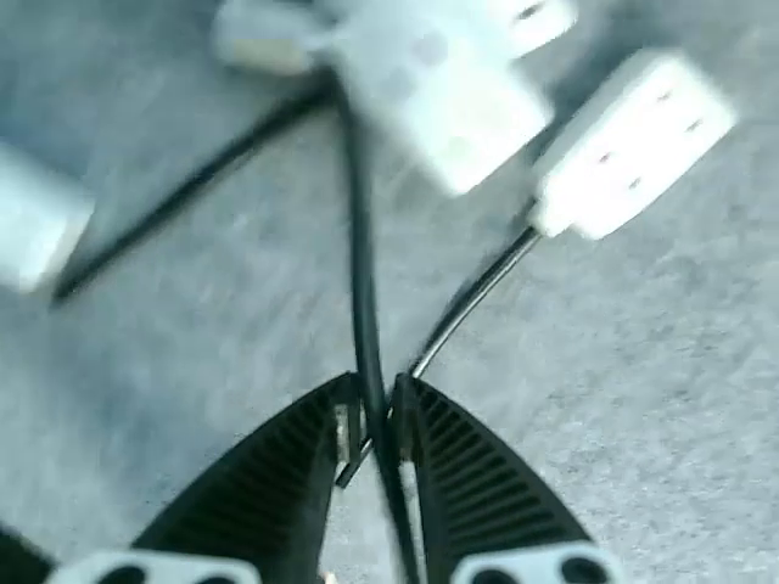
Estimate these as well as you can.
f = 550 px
object width the white plastic outlet socket block at 653,121 = 1.3in
depth of the white plastic outlet socket block at 653,121 = 6.1in
